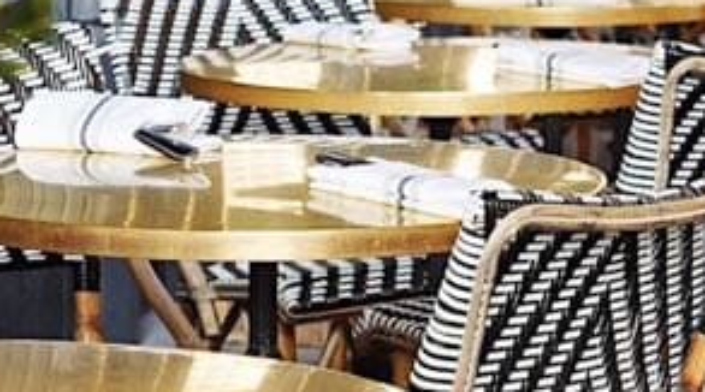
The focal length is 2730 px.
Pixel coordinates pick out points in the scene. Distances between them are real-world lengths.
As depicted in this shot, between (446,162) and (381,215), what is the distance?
53 cm

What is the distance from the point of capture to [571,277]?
8.62 ft

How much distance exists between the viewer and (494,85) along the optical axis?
419 cm

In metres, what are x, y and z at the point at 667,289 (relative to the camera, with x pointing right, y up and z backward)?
(0.32, -0.09, -2.73)

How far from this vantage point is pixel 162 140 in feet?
11.5

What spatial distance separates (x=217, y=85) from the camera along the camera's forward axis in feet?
14.0

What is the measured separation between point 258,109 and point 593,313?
2045 mm

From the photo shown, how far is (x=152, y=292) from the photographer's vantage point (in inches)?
157

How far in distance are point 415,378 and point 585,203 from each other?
250mm

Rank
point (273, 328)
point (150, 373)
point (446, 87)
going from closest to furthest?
1. point (150, 373)
2. point (273, 328)
3. point (446, 87)

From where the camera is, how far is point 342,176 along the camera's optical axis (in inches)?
131

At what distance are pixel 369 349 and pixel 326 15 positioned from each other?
123cm

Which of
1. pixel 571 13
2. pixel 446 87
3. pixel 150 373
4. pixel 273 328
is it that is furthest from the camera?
pixel 571 13

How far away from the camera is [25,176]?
3.43 m

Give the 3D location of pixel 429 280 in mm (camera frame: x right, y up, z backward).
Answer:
(117, -128, -4159)

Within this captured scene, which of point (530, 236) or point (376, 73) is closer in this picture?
point (530, 236)

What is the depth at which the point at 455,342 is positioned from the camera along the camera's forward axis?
2.62 m

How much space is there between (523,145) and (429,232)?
6.74 feet

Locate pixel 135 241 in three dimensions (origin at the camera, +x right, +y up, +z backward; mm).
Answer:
(-240, -51, -3059)

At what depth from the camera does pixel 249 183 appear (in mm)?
3377

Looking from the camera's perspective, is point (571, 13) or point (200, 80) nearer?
point (200, 80)

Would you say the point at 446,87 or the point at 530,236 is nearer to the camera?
the point at 530,236

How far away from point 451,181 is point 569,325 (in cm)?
61
